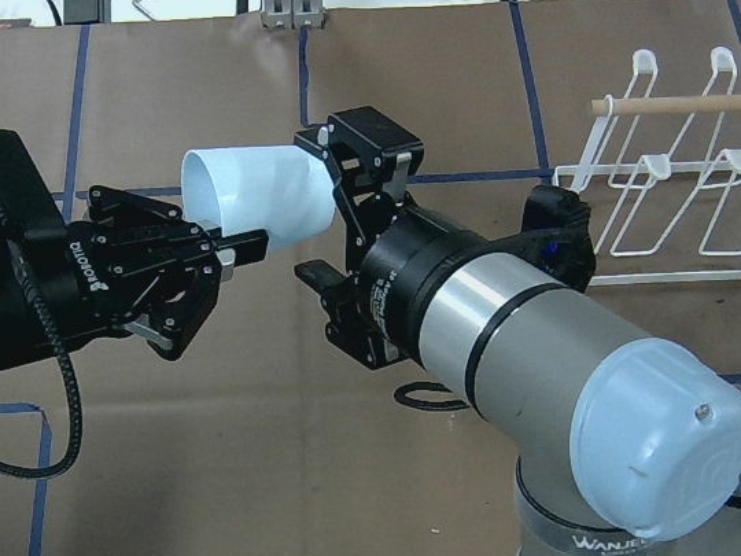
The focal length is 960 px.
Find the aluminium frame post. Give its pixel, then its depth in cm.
(291, 0), 103.7 cm
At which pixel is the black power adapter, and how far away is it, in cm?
(87, 3), 118.9 cm
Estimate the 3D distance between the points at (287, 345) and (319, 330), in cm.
3.4
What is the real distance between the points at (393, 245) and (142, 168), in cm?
55.6
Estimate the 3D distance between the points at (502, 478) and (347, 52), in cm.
51.2
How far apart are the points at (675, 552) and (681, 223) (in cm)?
55.5
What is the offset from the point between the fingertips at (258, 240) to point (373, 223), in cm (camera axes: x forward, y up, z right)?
-5.9, 0.0, 6.7
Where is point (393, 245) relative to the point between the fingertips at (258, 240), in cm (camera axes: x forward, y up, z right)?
-9.4, -1.9, 7.4
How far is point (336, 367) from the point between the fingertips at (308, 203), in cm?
28.8
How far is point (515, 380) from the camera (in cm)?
43.0
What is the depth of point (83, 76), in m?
1.061
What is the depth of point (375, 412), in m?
0.872
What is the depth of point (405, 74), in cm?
103.7
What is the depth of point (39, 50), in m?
1.087
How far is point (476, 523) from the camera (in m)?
0.823
